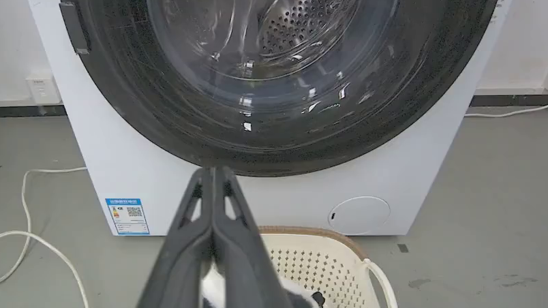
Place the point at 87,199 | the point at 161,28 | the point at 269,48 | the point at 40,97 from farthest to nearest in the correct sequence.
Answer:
the point at 40,97 > the point at 87,199 > the point at 269,48 > the point at 161,28

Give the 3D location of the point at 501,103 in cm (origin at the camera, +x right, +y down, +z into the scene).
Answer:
(72.5, -16.2, 117.5)

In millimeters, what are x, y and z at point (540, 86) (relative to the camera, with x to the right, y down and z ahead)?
(841, -216, 1163)

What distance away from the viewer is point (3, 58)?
3.048ft

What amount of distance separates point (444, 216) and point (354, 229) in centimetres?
25.1

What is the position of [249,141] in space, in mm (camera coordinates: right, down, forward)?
(-39, -18, 485)

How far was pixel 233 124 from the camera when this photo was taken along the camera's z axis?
18.93 inches

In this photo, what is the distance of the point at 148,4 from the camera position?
0.406 metres

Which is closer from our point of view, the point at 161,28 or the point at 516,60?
the point at 161,28

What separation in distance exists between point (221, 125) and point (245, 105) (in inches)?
1.96

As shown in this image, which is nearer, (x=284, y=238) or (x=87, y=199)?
(x=284, y=238)

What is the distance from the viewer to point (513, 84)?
1151mm

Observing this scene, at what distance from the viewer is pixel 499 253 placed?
0.732 metres

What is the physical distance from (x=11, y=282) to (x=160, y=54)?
56.3 centimetres

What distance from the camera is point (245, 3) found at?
449 mm

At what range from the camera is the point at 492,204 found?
841mm

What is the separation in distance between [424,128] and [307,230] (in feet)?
0.783

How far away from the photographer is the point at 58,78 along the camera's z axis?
42.9 cm

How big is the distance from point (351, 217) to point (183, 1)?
483 mm

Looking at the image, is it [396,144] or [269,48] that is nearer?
[269,48]

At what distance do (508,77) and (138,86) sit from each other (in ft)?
3.802

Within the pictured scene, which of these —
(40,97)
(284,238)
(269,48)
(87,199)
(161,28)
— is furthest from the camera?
(40,97)

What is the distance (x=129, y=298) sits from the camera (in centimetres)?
57.9
